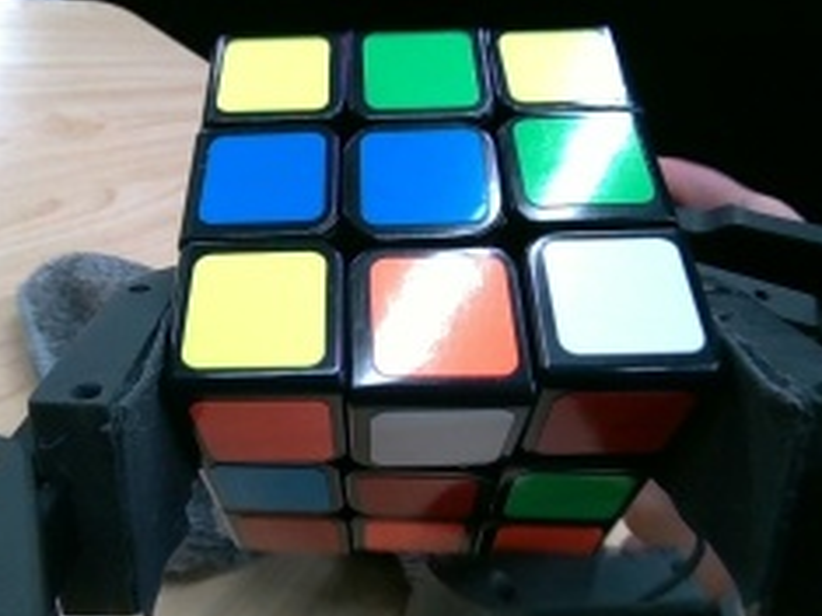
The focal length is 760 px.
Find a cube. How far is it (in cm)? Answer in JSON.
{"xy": [438, 222], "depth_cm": 8.8}
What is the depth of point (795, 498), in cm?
6.8
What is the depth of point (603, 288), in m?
0.082
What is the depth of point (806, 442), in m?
0.066
